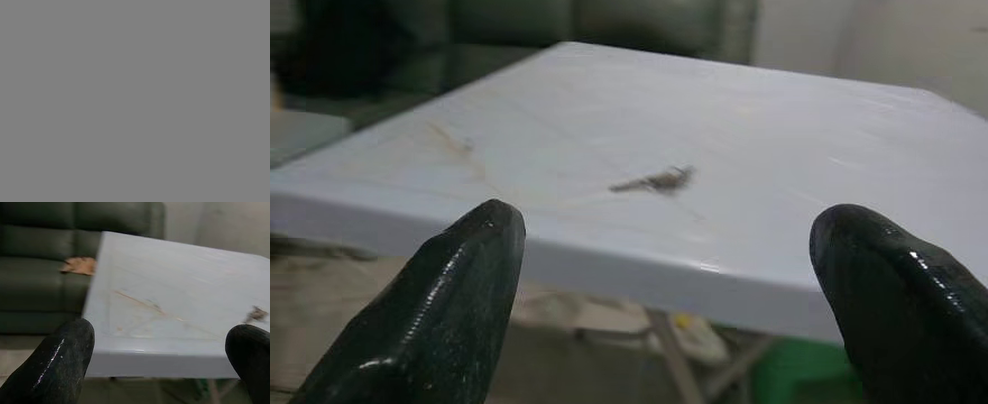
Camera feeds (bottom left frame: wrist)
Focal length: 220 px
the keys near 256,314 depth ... 15.0 in.
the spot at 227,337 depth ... 4.0 in.
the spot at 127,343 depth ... 10.3 in.
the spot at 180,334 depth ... 11.8 in.
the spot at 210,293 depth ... 17.9 in.
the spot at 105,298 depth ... 14.4 in.
